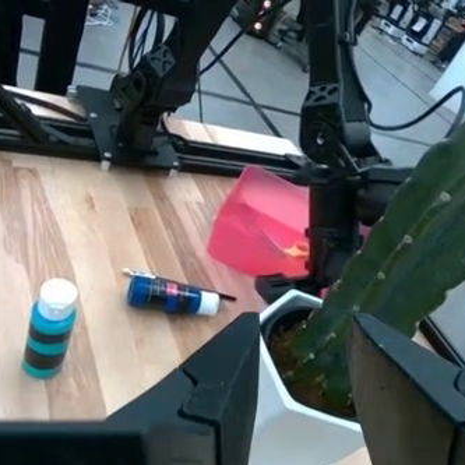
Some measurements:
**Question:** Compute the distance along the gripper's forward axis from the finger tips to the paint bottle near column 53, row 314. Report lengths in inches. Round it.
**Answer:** 9 inches forward.

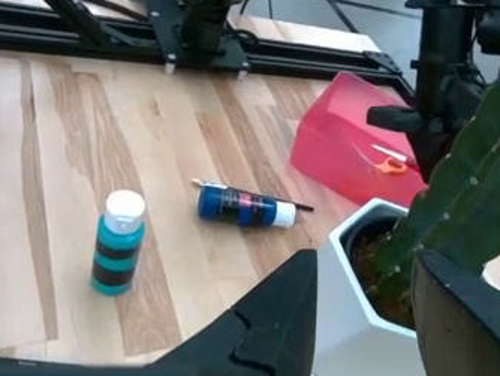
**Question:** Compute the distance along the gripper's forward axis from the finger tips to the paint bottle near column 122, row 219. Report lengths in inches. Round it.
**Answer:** 9 inches forward.

